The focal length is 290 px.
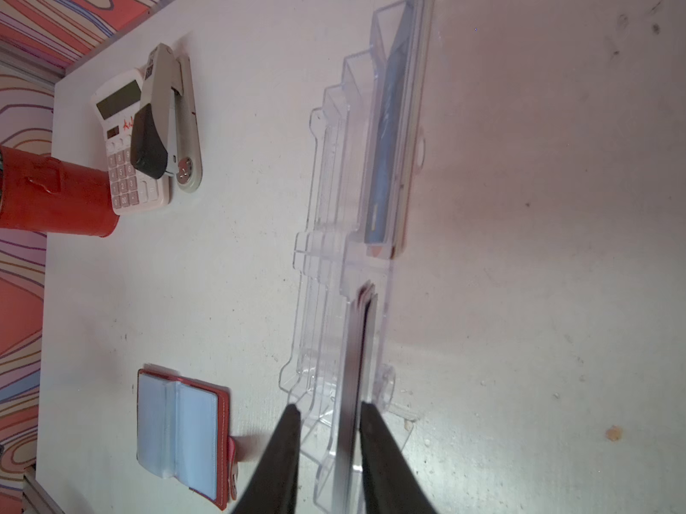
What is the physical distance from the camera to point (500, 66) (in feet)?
0.617

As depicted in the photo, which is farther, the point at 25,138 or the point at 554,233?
the point at 25,138

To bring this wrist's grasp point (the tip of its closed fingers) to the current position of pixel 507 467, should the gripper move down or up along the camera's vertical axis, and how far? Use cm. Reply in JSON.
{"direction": "down", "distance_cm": 6.8}

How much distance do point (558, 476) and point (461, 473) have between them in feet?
0.172

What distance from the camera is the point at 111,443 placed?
38.3 cm

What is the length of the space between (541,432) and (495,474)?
1.49 inches

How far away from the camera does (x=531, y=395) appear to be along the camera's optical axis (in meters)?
0.175

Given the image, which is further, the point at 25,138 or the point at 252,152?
the point at 25,138

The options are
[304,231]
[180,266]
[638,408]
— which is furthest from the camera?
[180,266]

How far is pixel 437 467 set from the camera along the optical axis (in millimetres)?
196

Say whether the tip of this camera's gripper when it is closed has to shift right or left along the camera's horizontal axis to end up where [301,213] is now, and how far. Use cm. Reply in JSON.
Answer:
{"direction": "left", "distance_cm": 3.3}

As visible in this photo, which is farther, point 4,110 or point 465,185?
point 4,110

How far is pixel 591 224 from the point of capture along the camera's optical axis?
0.165m

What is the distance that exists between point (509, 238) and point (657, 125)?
8.2cm

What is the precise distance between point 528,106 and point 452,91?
4.7 cm

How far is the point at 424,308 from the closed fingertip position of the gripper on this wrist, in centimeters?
12.5

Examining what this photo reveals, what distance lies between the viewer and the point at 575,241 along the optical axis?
6.61 inches

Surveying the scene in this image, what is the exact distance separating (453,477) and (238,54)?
0.398 meters

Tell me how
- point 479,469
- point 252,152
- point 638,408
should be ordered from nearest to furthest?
point 638,408
point 479,469
point 252,152

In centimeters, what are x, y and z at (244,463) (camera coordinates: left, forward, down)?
(9.6, 27.2, 18.6)

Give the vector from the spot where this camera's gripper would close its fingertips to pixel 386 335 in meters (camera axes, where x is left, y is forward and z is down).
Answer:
(-0.036, 0.119, 0.003)

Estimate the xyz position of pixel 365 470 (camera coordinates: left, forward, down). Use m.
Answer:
(-0.005, 0.074, 0.051)

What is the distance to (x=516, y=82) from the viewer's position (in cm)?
18.4

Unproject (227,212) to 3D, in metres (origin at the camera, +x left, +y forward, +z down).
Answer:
(0.123, 0.298, -0.044)

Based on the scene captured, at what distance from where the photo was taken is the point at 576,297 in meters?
0.167

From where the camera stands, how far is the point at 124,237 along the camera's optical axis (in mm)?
386

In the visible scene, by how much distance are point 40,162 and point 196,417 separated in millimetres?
332
